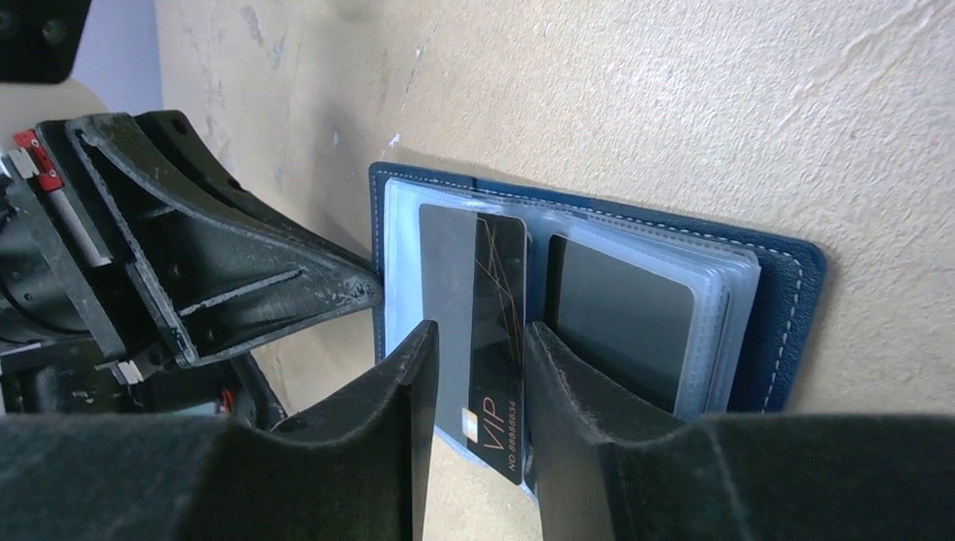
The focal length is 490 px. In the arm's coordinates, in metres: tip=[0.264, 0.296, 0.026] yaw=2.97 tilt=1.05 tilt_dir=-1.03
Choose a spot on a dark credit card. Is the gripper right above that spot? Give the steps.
Dark credit card: at (472, 241)
Where the gripper would land: (493, 325)
Gap right in the image ≈ -0.009 m
Gap up in the image ≈ 0.026 m
Image right, in the arm's axes = (cos(yaw), sin(yaw)) = (cos(2.97), sin(2.97)) = (-0.985, 0.171)
Image up, in the arm's axes = (-sin(yaw), cos(yaw)) = (-0.171, -0.985)
Move = gap right × image right + gap up × image up = -0.009 × (-0.985, 0.171) + 0.026 × (-0.171, -0.985) = (0.004, -0.027) m
Target = tip + move = (0.264, 0.296) + (0.004, -0.027) = (0.268, 0.269) m
Distance to move = √(0.004² + (-0.027)²) = 0.027 m
Lined up (within 0.02 m)? 0.027 ≥ 0.02, so no
